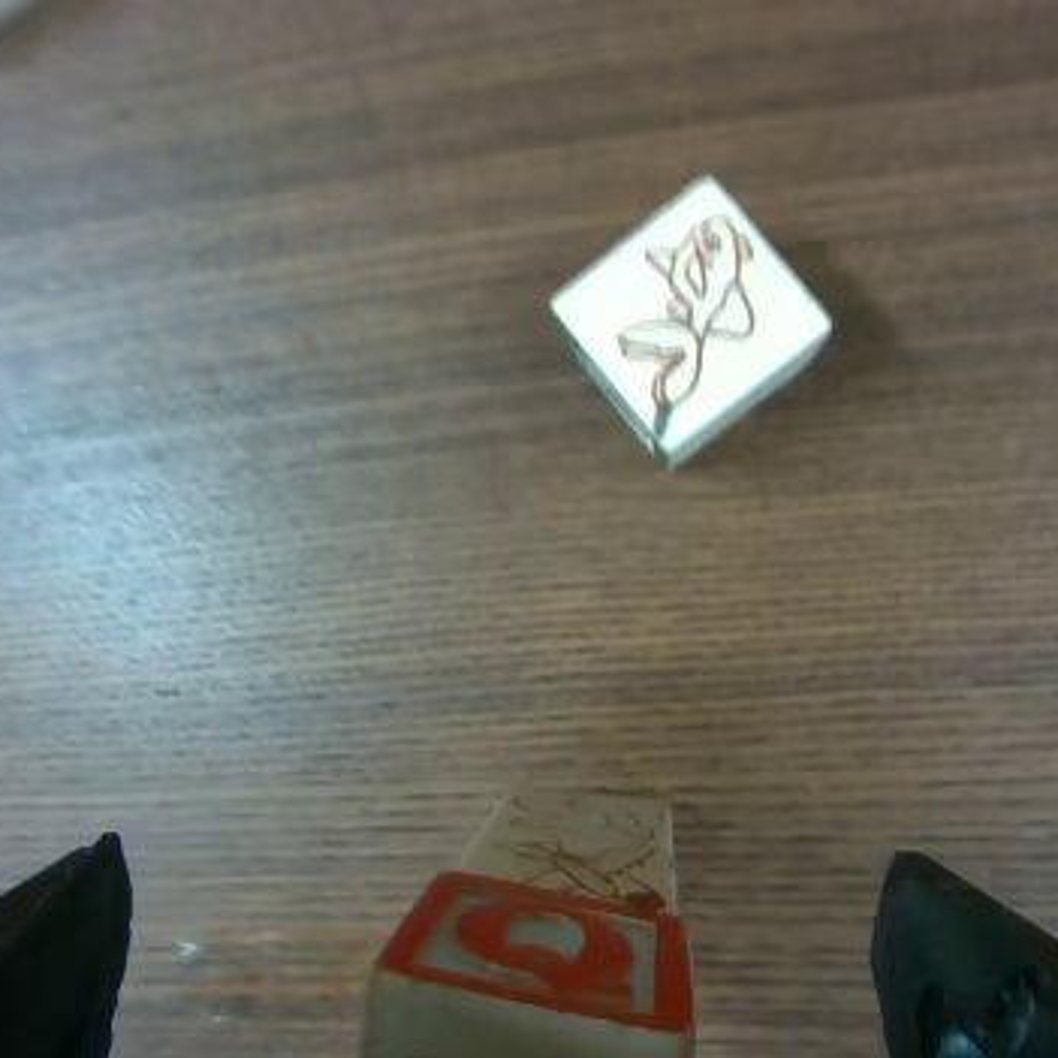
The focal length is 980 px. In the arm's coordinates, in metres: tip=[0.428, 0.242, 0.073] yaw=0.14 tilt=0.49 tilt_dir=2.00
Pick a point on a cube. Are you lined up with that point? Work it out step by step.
Cube: pixel (694, 321)
Spot straight below the gripper: (570, 749)
Offset right in the image ≈ 0.021 m
Offset up in the image ≈ 0.069 m
Image right, in the arm's axes = (cos(yaw), sin(yaw)) = (cos(0.14), sin(0.14)) = (0.990, 0.140)
Image up, in the arm's axes = (-sin(yaw), cos(yaw)) = (-0.140, 0.990)
Move = offset right × image right + offset up × image up = 0.021 × (0.990, 0.140) + 0.069 × (-0.140, 0.990) = (0.011, 0.071) m
Target = tip + move = (0.428, 0.242) + (0.011, 0.071) = (0.439, 0.313) m
Length of the move = √(0.011² + 0.071²) = 0.072 m
Lined up (within 0.02 m)? 0.072 ≥ 0.02, so no
